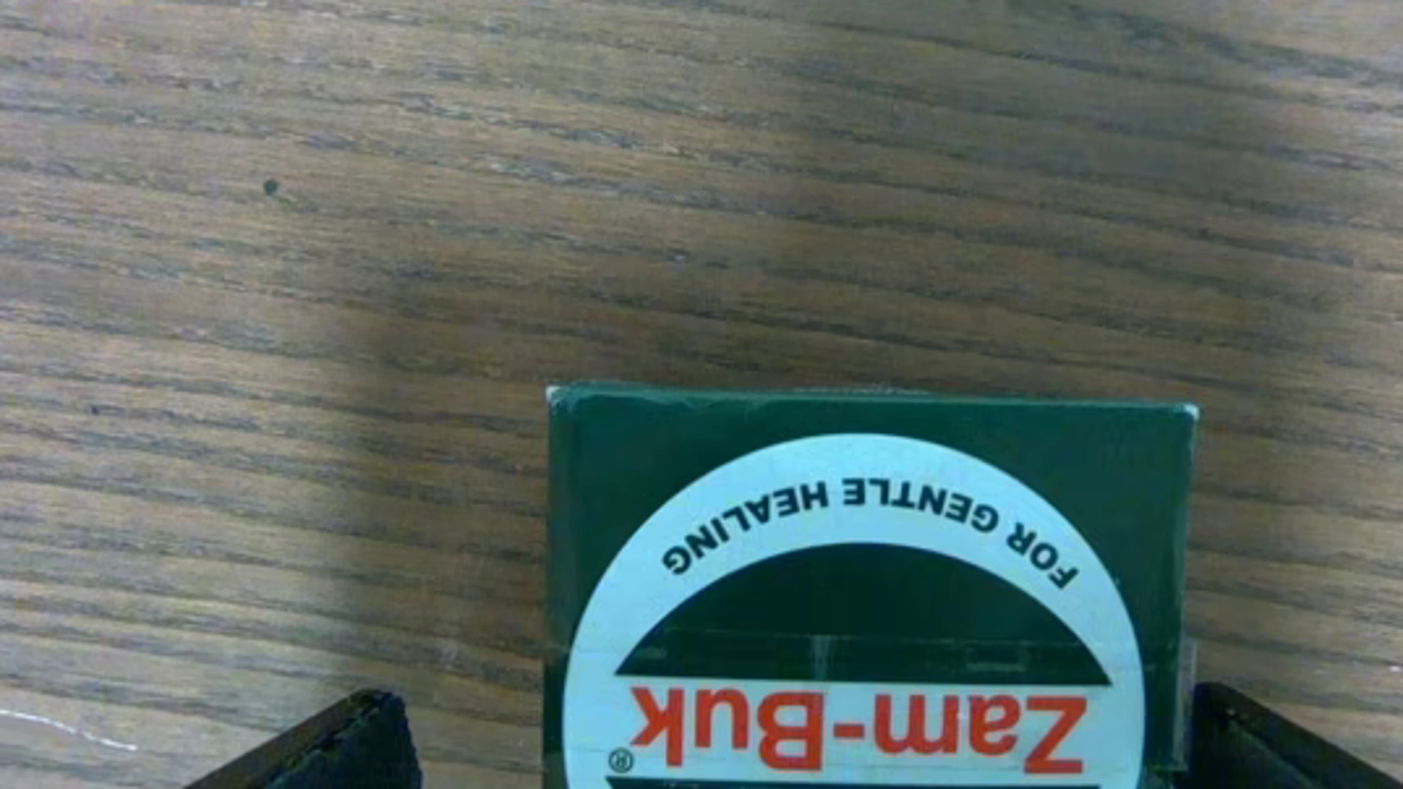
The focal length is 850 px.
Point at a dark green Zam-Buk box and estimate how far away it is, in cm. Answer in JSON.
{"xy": [863, 581], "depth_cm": 8.0}
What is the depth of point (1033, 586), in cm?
8.0
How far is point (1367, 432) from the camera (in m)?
0.108
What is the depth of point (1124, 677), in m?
0.080
